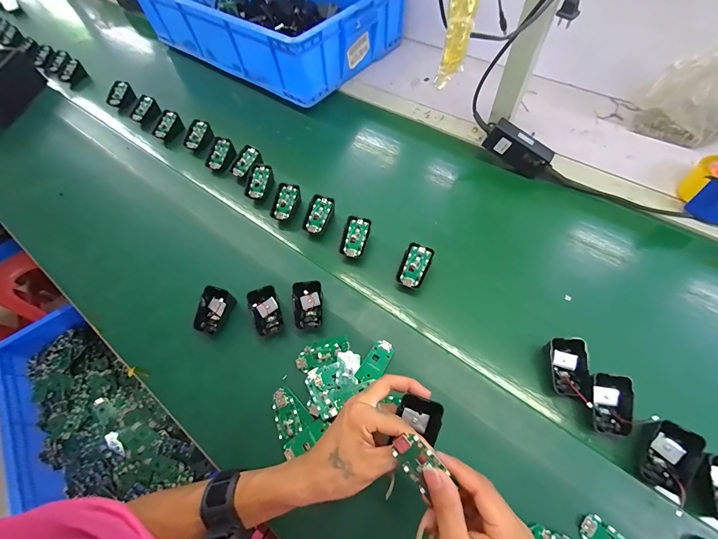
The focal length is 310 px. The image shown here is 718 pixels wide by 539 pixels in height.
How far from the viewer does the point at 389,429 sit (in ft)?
0.97

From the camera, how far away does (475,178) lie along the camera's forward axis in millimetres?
650

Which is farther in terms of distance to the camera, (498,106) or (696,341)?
(498,106)

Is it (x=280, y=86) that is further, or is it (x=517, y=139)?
(x=280, y=86)

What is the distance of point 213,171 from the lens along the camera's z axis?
659mm

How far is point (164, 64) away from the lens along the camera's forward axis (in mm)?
945

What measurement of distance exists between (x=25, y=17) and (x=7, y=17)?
2.81 inches

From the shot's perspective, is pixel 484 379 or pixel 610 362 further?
pixel 610 362

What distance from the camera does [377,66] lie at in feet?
2.62

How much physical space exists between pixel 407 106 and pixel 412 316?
495 mm

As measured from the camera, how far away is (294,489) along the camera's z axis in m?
0.28

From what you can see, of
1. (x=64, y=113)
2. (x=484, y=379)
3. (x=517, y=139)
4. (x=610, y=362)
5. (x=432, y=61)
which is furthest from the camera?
(x=64, y=113)

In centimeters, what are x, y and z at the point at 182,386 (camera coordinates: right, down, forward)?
(-25.3, 16.9, 45.1)

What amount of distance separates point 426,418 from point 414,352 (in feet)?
0.40

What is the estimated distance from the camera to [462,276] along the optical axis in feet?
1.85

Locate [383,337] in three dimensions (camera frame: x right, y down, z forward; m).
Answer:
(0.036, 0.098, 0.449)

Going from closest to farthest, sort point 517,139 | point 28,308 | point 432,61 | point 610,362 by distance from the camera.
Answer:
point 610,362, point 517,139, point 432,61, point 28,308

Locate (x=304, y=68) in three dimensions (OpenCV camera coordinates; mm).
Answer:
(-114, -423, 662)

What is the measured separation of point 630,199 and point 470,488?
566mm

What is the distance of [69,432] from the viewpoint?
2.380 feet

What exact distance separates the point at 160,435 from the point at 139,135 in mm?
699

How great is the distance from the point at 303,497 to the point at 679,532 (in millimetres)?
401

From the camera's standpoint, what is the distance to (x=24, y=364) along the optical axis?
31.47 inches
